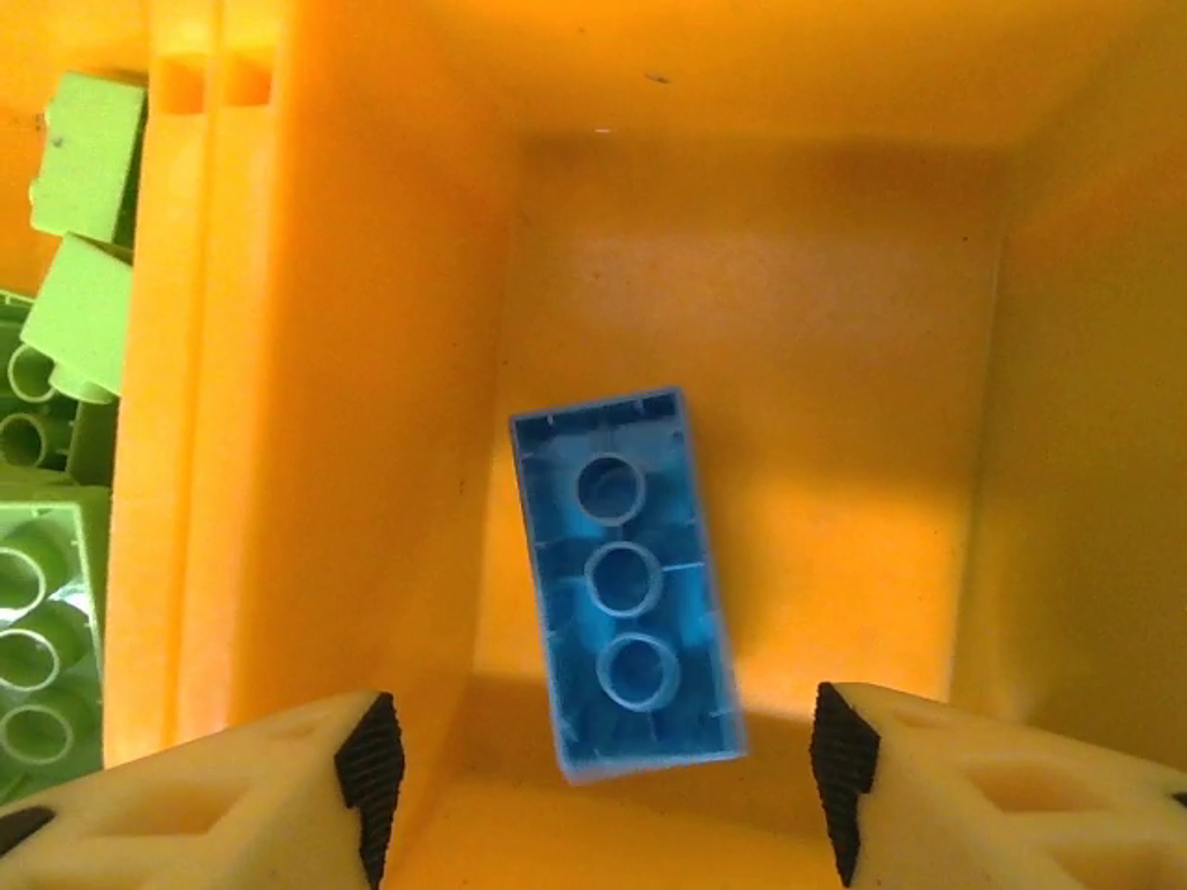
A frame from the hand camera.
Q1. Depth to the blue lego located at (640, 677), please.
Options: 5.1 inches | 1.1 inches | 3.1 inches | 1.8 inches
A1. 5.1 inches

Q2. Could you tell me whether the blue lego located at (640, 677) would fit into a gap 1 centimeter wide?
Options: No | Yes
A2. No

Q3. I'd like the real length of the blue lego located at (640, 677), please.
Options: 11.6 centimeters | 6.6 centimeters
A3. 6.6 centimeters

